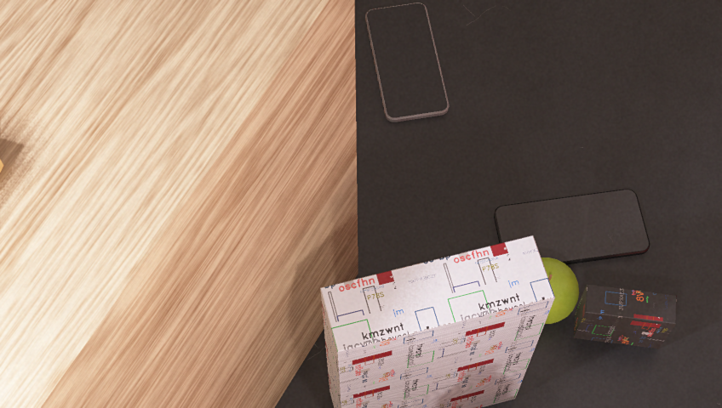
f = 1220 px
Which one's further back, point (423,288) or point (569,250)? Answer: The farther one is point (569,250).
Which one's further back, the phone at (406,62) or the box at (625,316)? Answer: The farther one is the phone.
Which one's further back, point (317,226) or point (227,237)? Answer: The farther one is point (317,226).
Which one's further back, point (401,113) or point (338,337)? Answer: The farther one is point (401,113).
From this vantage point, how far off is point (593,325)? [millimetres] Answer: Depth: 1230 millimetres.
